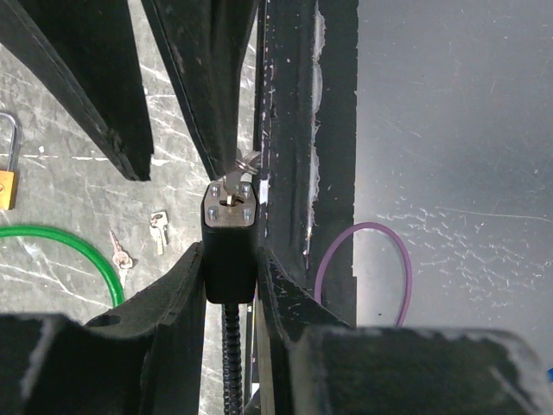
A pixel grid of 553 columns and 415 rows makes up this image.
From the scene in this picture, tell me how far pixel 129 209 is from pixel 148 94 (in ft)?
0.47

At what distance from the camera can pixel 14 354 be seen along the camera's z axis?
32mm

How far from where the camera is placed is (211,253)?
118 mm

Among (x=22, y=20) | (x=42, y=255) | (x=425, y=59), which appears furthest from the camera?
(x=425, y=59)

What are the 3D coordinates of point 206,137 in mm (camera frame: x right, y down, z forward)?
(-17, -17, 90)

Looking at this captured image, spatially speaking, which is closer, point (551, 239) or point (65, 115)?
point (65, 115)

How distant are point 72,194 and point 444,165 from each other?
18.22 inches

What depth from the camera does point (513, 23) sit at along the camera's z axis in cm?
50.0

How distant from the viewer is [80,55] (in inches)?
2.98

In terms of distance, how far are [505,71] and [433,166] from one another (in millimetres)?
158

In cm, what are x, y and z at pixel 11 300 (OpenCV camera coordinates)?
(-31.8, 11.2, 42.2)

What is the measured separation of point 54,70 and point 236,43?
0.137 ft

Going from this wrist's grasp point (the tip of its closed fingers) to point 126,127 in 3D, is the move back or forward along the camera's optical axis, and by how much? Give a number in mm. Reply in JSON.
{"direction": "back", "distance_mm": 54}

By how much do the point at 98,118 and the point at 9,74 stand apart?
46.0 centimetres

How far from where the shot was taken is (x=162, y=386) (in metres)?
0.07

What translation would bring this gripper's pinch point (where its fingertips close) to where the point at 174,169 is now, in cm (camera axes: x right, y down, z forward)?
(-10.9, -6.4, 29.9)

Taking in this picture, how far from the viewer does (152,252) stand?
0.44m

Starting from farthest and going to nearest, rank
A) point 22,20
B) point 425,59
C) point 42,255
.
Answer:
1. point 425,59
2. point 42,255
3. point 22,20

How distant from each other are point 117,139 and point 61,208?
1.323 feet

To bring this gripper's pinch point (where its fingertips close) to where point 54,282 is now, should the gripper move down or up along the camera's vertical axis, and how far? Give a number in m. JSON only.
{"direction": "down", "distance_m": 0.072}

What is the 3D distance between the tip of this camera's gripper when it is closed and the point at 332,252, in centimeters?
32.9

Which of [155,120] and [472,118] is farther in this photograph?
[472,118]

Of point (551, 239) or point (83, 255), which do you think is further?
point (551, 239)

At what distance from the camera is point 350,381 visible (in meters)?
0.03

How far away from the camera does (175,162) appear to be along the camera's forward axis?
0.45 m

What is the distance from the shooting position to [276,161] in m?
0.46

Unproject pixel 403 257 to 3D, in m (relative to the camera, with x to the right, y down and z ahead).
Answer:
(0.157, 0.062, 0.475)
